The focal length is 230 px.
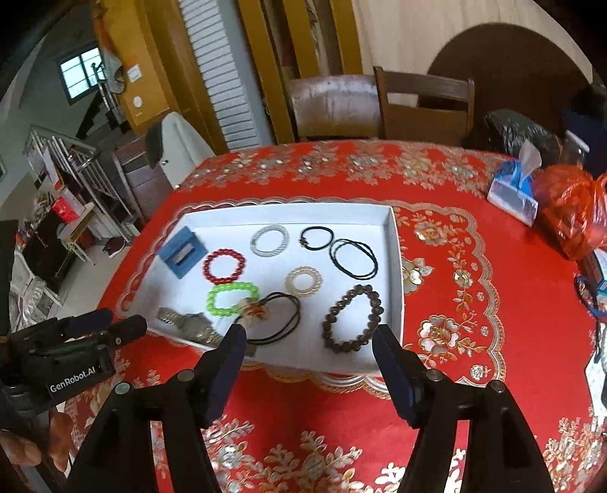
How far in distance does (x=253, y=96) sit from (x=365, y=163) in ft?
2.824

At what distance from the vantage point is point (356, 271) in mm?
273

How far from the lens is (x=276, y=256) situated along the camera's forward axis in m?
0.307

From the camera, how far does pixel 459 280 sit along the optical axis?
0.241 m

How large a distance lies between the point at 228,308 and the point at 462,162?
54.2cm

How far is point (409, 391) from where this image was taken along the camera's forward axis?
7.2 cm

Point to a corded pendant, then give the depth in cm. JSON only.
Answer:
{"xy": [266, 317], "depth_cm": 25.4}

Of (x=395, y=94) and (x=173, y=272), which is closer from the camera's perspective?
(x=173, y=272)

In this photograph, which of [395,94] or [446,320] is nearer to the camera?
[446,320]

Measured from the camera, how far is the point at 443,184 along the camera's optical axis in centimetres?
35.4

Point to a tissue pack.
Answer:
(514, 193)

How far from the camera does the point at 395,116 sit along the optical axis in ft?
2.178

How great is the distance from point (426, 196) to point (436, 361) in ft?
0.881

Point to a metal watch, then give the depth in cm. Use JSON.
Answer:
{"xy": [194, 326], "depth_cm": 25.2}

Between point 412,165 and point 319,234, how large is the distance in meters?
0.266

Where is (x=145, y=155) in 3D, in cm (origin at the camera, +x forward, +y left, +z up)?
(73.4, 67.8, 48.1)

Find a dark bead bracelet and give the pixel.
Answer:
[353,317]

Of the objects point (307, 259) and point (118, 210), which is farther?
point (118, 210)

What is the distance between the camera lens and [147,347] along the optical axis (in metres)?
0.256

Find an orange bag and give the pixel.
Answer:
[573, 208]

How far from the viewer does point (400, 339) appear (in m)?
0.184

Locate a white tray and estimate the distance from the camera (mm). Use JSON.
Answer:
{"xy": [395, 242], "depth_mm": 258}

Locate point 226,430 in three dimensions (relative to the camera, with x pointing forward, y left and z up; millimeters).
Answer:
(185, 80, -162)
